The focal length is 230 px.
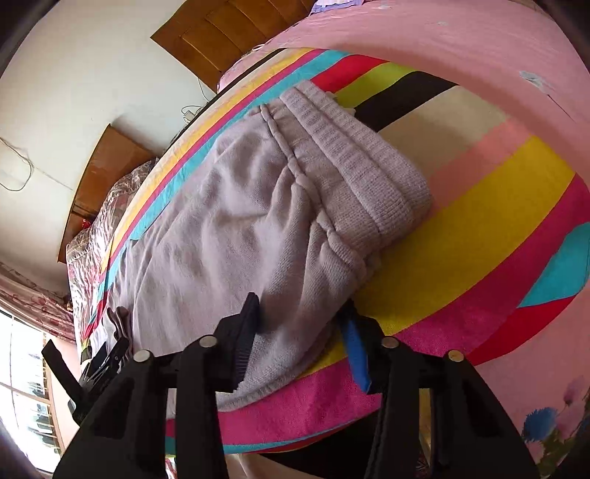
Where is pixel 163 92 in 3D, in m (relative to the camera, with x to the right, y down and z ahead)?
(-0.868, -0.983, 1.047)

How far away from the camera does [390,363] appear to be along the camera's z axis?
0.216 ft

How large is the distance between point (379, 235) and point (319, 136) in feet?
0.249

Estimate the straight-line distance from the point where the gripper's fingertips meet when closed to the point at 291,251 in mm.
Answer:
36

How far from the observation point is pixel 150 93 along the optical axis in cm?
100.1

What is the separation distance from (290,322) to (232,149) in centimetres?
14.2

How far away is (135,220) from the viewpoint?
400mm

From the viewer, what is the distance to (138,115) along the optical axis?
1.059 meters

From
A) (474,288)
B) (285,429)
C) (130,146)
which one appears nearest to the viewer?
(474,288)

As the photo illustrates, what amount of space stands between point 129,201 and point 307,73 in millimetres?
1349

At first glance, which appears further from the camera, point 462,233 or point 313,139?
point 313,139

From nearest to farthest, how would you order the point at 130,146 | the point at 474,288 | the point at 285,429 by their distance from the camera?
the point at 474,288 → the point at 285,429 → the point at 130,146

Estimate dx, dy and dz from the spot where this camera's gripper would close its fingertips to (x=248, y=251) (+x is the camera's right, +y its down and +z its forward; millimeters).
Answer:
(-32, -31, 13)

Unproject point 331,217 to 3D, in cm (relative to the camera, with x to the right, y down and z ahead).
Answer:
(1.7, -1.2, 10.7)

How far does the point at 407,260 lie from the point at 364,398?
0.268ft

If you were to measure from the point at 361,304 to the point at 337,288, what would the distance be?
1.35 inches

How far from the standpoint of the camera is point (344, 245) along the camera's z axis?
0.098 meters

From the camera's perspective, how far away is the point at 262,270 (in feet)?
0.434

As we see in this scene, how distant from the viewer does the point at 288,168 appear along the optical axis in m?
0.133

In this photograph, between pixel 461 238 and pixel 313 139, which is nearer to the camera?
pixel 461 238

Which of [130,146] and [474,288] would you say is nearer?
[474,288]

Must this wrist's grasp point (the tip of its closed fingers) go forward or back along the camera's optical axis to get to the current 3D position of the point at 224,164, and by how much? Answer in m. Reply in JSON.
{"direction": "forward", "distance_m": 0.042}

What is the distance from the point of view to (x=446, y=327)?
9.1 centimetres

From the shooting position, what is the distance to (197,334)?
0.155 metres

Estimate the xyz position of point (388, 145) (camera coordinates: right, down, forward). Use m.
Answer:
(0.048, -0.051, 0.105)

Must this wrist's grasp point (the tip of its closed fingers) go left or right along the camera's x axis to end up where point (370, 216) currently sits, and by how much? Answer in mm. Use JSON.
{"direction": "right", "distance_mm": 32}

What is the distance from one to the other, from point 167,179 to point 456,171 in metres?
0.419
